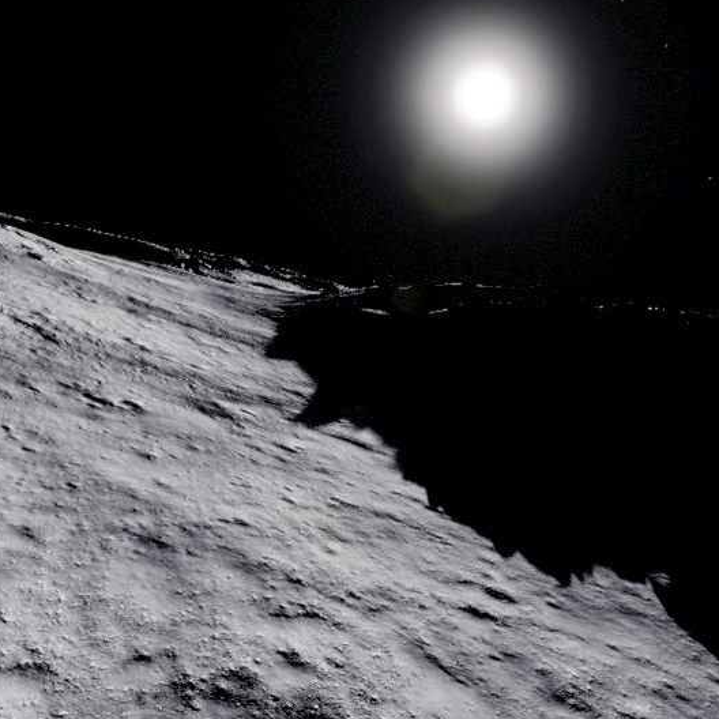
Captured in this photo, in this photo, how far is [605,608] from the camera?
1028 cm

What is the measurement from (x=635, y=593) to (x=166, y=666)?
11.1 m

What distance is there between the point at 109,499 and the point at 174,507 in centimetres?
144

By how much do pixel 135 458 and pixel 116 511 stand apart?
112 inches

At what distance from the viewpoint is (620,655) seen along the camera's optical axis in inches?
346

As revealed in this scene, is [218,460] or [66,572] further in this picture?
[218,460]

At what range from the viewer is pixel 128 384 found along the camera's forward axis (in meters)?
18.6

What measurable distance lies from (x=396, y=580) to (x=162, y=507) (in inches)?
228

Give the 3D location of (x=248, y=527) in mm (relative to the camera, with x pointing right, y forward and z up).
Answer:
(-2630, 10731, -4060)

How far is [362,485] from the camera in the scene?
1472cm

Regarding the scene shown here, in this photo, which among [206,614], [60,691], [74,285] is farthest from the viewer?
[74,285]

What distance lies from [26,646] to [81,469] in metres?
5.57

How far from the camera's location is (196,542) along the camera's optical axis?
9.76 m

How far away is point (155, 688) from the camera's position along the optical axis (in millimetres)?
6426

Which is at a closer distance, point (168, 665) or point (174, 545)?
point (168, 665)

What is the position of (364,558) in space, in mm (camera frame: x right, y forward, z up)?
(151, 10594, -4823)

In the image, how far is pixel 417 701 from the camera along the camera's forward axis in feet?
23.0

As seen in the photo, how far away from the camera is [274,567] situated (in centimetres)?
954

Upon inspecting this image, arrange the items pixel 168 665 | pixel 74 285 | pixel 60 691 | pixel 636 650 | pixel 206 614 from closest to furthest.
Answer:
pixel 60 691, pixel 168 665, pixel 206 614, pixel 636 650, pixel 74 285

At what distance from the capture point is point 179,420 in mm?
16475

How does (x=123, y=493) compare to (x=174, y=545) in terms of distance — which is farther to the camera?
(x=123, y=493)

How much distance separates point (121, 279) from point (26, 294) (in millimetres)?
21212

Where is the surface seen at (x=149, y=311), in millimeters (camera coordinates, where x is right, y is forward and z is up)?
(-17043, 36608, 3902)
